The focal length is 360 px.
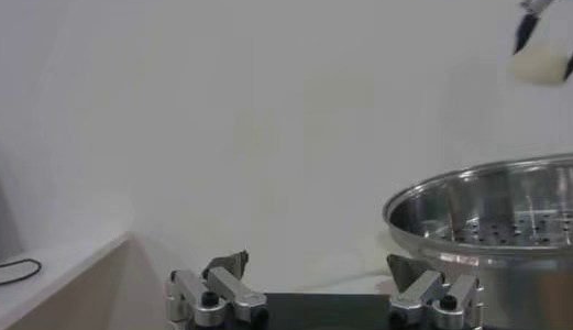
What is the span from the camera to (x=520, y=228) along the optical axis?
0.458 metres

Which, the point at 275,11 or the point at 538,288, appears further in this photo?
the point at 275,11

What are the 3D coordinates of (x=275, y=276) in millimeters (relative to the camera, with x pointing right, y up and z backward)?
(-21, -225, -729)

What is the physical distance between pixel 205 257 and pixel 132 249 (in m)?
0.147

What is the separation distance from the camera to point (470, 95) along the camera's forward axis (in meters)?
0.691

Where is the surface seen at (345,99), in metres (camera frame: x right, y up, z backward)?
(0.115, 0.125, -0.697)

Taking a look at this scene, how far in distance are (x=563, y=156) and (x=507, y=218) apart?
102 millimetres

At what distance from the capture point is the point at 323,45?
0.688 meters

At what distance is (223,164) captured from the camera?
0.714 m

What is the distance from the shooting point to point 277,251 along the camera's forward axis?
72.6 centimetres

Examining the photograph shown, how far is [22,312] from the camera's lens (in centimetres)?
43.9

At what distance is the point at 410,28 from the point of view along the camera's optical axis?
26.84 inches

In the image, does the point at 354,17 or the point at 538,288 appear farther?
the point at 354,17

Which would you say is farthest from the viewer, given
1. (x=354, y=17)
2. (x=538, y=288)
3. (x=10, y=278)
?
(x=354, y=17)

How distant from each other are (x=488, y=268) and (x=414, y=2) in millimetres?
573

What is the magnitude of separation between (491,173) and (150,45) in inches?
24.47

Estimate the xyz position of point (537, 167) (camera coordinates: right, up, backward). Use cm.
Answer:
(32.6, -0.3, -45.3)

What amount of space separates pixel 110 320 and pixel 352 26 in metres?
0.761

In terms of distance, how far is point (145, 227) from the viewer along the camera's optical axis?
73.1cm

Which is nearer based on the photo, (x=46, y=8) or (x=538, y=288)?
(x=538, y=288)

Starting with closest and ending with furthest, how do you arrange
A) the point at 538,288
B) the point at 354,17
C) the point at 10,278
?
the point at 538,288, the point at 10,278, the point at 354,17

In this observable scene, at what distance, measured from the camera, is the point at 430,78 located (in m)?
0.689

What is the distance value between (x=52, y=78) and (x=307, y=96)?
484 mm
